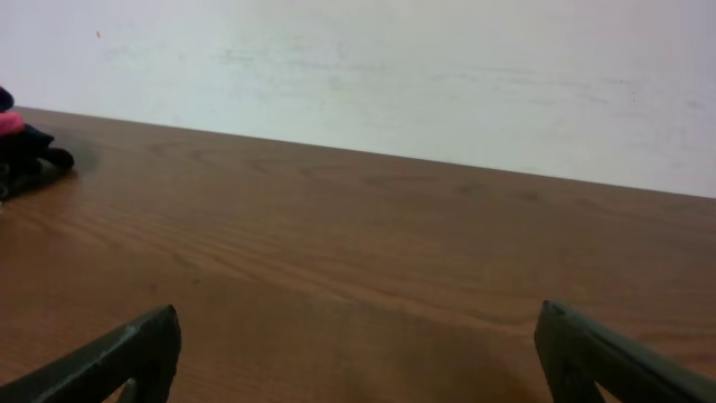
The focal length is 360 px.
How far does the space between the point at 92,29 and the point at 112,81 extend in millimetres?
93

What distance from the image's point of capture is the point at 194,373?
0.872 feet

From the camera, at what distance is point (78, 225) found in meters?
0.422

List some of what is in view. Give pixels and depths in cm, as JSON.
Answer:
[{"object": "white wall", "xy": [392, 67], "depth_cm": 55.2}]

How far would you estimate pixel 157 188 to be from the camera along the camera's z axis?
1.641ft

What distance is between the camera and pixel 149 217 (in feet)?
1.443

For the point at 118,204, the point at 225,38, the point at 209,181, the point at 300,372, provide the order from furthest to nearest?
the point at 225,38 > the point at 209,181 > the point at 118,204 > the point at 300,372

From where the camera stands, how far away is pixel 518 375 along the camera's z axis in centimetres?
27.1

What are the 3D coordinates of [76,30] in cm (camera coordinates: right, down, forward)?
(-52.8, -32.1, 68.2)

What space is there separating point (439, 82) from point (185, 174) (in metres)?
0.405

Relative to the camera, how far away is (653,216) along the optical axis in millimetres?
471

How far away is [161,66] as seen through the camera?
66.5cm

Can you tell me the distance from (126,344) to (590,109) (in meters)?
0.593

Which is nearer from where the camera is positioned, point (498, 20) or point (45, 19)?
point (498, 20)

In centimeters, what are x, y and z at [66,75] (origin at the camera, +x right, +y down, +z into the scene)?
(-59.5, -25.7, 74.1)

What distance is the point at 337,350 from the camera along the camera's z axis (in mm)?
286

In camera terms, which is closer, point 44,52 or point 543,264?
point 543,264

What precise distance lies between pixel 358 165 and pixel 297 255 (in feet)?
0.775
